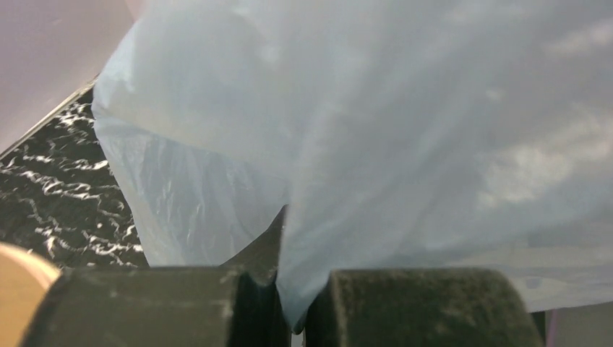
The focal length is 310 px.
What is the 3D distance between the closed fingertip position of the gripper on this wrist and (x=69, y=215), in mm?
459

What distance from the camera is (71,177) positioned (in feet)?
1.64

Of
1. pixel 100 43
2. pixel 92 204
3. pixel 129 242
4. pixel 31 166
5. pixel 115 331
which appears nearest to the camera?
pixel 115 331

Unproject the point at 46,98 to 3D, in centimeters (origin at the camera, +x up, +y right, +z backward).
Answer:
(15.1, -49.3, -59.8)

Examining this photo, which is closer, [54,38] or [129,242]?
[129,242]

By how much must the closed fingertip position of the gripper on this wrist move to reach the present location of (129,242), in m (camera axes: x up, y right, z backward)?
(-0.073, -0.234, -0.278)

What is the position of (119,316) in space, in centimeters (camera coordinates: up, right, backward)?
(-1.4, -1.8, -3.0)

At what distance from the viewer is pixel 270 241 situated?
0.10m

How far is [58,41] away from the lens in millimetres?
591

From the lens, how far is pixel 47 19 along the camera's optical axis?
0.57 m

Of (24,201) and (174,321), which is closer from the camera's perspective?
(174,321)

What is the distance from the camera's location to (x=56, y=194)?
0.48 m

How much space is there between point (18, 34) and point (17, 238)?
1.167 feet

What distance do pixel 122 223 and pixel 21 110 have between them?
338 mm

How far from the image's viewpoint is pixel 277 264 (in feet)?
0.27

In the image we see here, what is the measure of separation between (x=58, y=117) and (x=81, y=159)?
143 millimetres

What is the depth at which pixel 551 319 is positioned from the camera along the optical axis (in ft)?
1.16

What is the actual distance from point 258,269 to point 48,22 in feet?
2.42

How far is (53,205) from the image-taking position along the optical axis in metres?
0.47

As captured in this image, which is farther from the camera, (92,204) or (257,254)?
(92,204)

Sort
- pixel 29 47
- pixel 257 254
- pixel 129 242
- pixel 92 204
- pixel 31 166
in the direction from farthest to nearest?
pixel 29 47, pixel 31 166, pixel 92 204, pixel 129 242, pixel 257 254

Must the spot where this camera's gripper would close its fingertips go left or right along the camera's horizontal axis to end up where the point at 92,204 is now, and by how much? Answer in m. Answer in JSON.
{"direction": "left", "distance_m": 0.312}

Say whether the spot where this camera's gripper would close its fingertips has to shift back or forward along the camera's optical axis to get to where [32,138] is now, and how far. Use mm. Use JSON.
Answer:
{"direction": "forward", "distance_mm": 408}

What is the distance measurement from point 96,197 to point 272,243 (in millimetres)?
486

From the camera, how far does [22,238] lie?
17.10 inches

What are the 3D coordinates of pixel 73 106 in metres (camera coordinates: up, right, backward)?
(0.138, -0.448, -0.608)

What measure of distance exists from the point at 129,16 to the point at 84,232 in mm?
539
